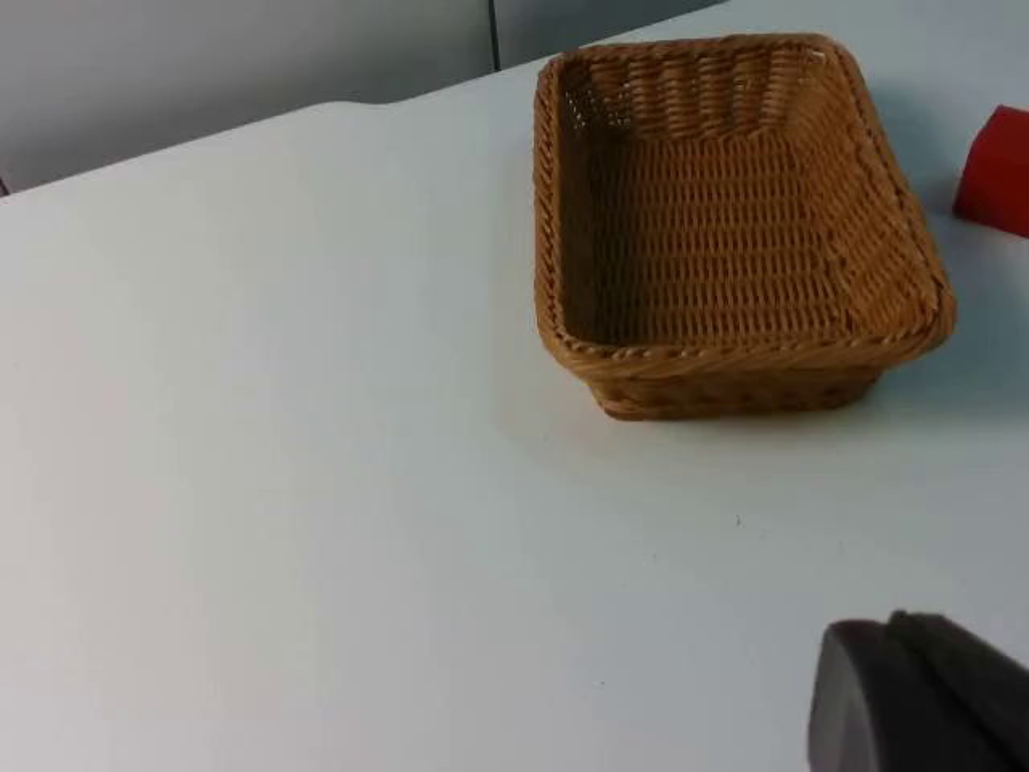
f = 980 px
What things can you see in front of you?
A brown wicker basket, part of a red object, a white tabletop and a dark grey shape at the lower right edge.

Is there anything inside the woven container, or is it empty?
It's empty.

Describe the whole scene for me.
I'm looking down at a mostly bare white surface with a brown wicker basket towards the upper right. A red, blocky object is partly cut off at the right edge, and a dark grey shape, probably part of my gripper, pokes in at the lower right corner. A grey background shows beyond the far edge of the surface.

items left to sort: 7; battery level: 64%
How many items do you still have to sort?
I still have 7 items left to sort.

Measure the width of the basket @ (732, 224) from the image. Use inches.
7.9 in

